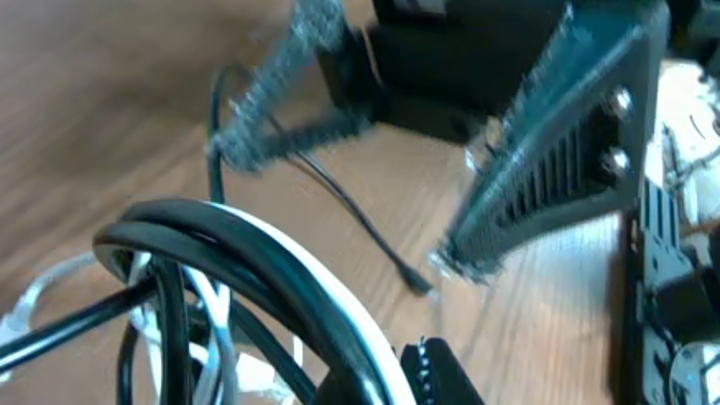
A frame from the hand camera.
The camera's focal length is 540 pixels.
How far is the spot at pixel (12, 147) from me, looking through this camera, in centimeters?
About 33 cm.
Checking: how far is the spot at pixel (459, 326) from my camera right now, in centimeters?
Its depth is about 41 cm.
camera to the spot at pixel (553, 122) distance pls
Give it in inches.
The spot at pixel (553, 122) sits about 5 in away.
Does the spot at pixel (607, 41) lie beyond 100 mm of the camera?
Yes
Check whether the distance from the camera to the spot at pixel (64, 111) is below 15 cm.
No
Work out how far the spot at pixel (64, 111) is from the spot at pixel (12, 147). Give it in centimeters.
Approximately 4 cm.
